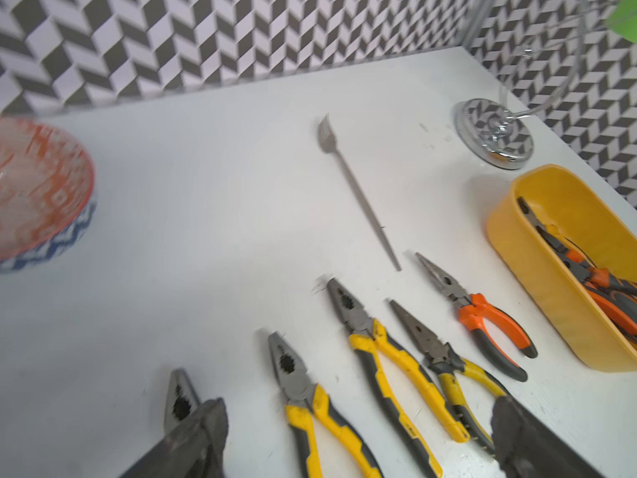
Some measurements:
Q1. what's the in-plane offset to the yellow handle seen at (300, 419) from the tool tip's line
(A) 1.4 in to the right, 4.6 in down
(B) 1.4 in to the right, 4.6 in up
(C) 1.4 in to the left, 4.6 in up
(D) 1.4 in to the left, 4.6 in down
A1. D

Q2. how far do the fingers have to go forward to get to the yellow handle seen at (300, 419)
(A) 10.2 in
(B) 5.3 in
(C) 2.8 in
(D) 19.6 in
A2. C

